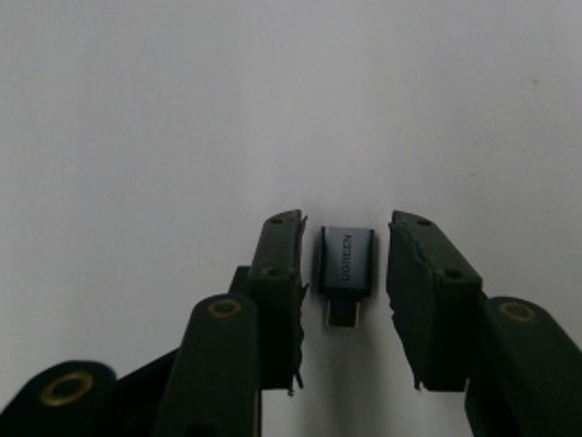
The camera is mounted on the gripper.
Prompt: The small USB adapter at x=346, y=243 width?
(1) 14 mm
(2) 27 mm
(3) 54 mm
Response: (1)

Prompt: What distance is the small USB adapter at x=346, y=243 from the camera at?
(1) 175 mm
(2) 109 mm
(3) 279 mm
Response: (2)

Prompt: Give me the longest visible dimension of the small USB adapter at x=346, y=243.
(1) 26 mm
(2) 55 mm
Response: (1)

